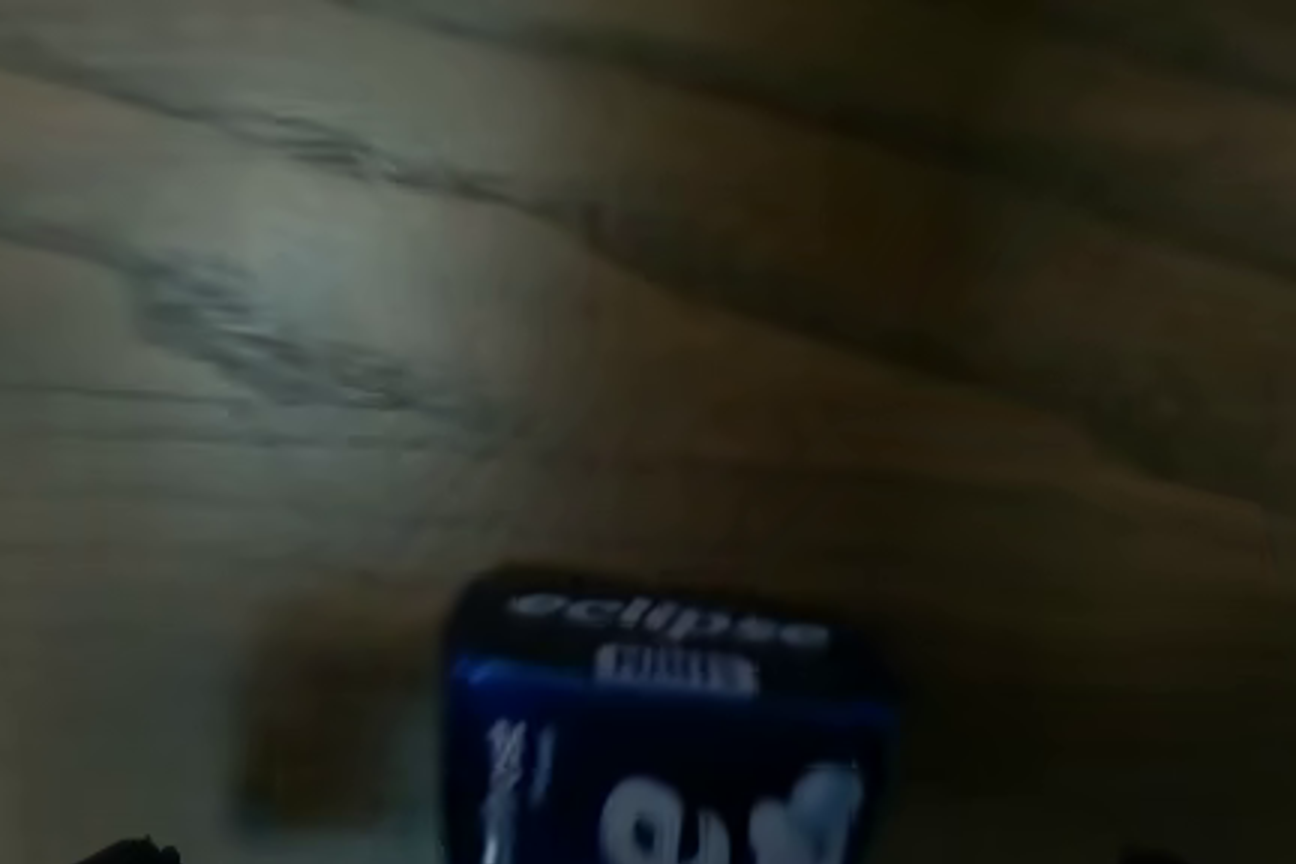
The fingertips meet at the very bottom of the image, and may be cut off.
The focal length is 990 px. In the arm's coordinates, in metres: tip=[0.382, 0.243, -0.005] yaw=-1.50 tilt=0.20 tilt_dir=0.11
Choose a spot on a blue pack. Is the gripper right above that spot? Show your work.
Blue pack: pixel (661, 856)
Going straight down, the gripper lands at: (657, 851)
Offset right in the picture ≈ 0.000 m
Offset up in the picture ≈ 0.010 m
Picture right, in the arm's axes = (cos(yaw), sin(yaw)) = (cos(-1.50), sin(-1.50)) = (0.071, -0.997)
Picture up, in the arm's axes = (-sin(yaw), cos(yaw)) = (0.997, 0.071)
Move = offset right × picture right + offset up × picture up = 0.000 × (0.071, -0.997) + 0.010 × (0.997, 0.071) = (0.010, 0.001) m
Target = tip + move = (0.382, 0.243) + (0.010, 0.001) = (0.392, 0.244) m
Length of the move = √(0.010² + 0.001²) = 0.010 m
Lined up (within 0.02 m)? 0.010 < 0.02, so yes
